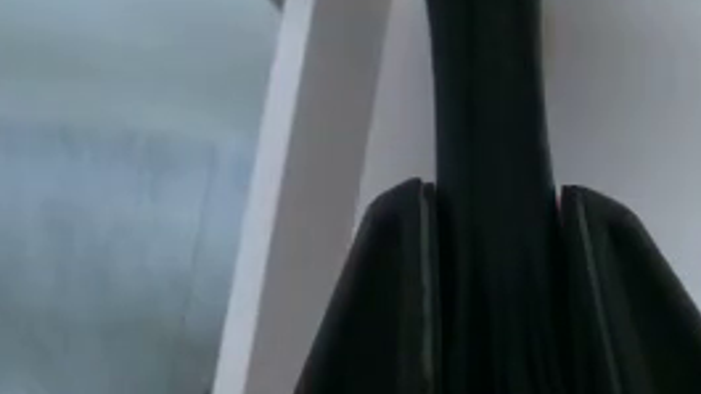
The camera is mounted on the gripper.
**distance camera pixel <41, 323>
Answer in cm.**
~117 cm

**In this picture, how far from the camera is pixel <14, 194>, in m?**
~1.21 m

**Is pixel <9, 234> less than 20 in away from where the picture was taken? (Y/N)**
N

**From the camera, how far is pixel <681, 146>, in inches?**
~23 in

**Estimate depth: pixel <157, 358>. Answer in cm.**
~110 cm

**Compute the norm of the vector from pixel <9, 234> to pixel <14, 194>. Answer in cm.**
~5 cm

